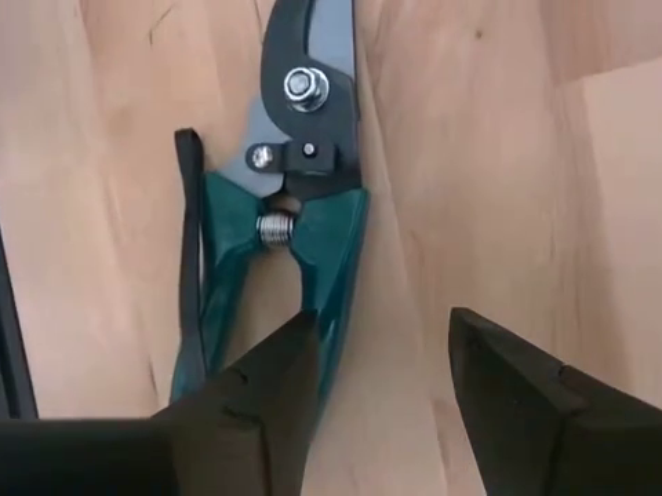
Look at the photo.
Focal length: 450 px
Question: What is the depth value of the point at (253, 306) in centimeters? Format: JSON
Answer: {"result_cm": 13.7}

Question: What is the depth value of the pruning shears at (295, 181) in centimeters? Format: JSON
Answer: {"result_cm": 12.2}

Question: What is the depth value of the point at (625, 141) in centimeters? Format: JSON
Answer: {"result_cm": 10.6}

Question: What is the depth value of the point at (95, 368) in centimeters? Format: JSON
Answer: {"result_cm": 15.8}

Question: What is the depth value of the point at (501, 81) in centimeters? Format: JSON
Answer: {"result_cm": 11.3}

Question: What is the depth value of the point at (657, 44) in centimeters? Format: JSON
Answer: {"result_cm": 10.3}

